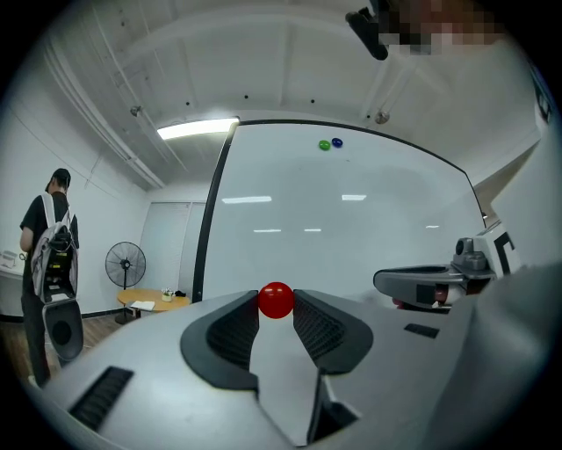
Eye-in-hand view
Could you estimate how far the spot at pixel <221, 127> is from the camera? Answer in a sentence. The photo places the spot at pixel <221, 127> at a depth of 135.5 cm.
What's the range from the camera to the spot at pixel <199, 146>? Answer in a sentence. In this image, the depth of the spot at pixel <199, 146> is roughly 217.0 cm.
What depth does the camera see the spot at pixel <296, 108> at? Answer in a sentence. Looking through the camera, the spot at pixel <296, 108> is about 178.9 cm away.
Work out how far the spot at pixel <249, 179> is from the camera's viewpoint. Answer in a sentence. In this image, the depth of the spot at pixel <249, 179> is roughly 26.5 cm.
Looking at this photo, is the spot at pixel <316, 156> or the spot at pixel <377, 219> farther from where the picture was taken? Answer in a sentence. Of the spot at pixel <316, 156> and the spot at pixel <377, 219>, the one with the larger depth is the spot at pixel <316, 156>.
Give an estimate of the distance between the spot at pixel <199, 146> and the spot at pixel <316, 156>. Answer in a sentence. The distance of the spot at pixel <199, 146> from the spot at pixel <316, 156> is about 290.2 cm.
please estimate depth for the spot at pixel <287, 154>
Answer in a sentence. Looking through the camera, the spot at pixel <287, 154> is about 28.6 cm away.
